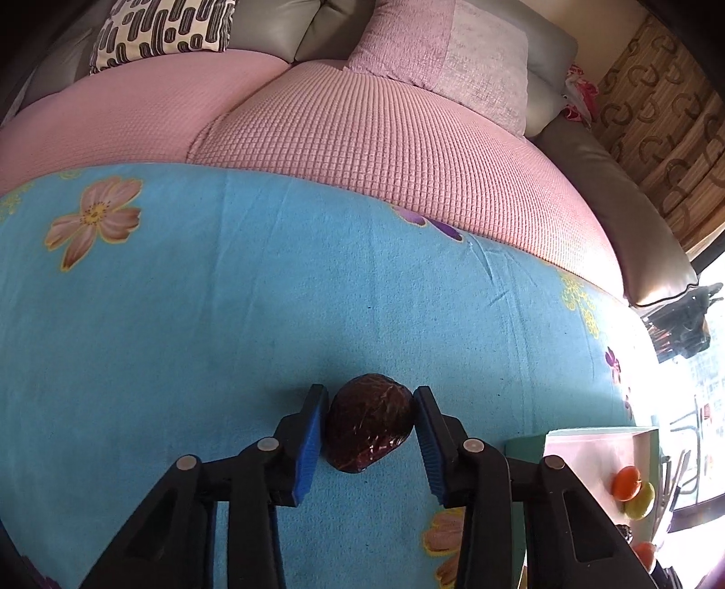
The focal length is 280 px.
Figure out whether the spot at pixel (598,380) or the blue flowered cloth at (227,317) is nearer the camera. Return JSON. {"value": "blue flowered cloth at (227,317)"}
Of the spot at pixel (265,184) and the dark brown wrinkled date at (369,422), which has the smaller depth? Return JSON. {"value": "dark brown wrinkled date at (369,422)"}
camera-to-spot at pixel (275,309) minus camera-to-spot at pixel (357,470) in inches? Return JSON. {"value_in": 1.0}
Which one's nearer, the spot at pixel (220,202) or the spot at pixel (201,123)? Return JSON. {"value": "spot at pixel (220,202)"}
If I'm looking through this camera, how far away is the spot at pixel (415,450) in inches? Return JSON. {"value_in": 4.9}
